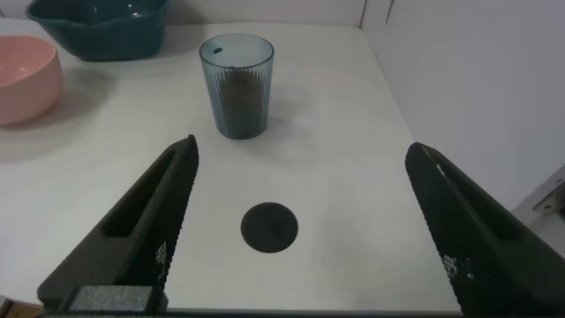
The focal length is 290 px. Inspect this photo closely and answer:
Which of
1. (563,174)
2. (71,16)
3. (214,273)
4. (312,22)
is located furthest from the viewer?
(312,22)

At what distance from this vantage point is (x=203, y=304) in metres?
0.284

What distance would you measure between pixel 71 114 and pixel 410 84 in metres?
0.557

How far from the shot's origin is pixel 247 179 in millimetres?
392

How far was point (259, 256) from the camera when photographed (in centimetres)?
31.8

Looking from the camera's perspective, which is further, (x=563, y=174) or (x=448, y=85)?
(x=448, y=85)

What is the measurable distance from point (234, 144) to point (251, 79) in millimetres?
109

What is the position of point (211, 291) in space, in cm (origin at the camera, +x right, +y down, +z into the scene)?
(-7.0, 13.1, 29.1)

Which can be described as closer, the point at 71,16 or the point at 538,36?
the point at 538,36

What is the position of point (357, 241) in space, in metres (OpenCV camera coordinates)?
(0.090, 0.093, 0.334)

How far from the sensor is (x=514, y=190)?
25.6cm

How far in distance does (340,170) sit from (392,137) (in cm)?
11.8

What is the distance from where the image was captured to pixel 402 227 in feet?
1.146

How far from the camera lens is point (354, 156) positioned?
42.6cm

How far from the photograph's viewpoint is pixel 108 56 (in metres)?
0.558

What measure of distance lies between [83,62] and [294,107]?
45.2cm

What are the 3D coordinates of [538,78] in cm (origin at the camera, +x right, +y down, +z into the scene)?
(21.6, -7.1, 23.8)

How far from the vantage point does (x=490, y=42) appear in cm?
29.3

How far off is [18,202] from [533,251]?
19.02 inches

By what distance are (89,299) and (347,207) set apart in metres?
0.332

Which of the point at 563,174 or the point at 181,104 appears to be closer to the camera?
the point at 563,174

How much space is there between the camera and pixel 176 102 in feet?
1.644

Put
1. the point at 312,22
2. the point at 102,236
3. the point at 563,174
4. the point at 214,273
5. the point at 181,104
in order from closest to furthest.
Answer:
the point at 102,236, the point at 563,174, the point at 214,273, the point at 181,104, the point at 312,22
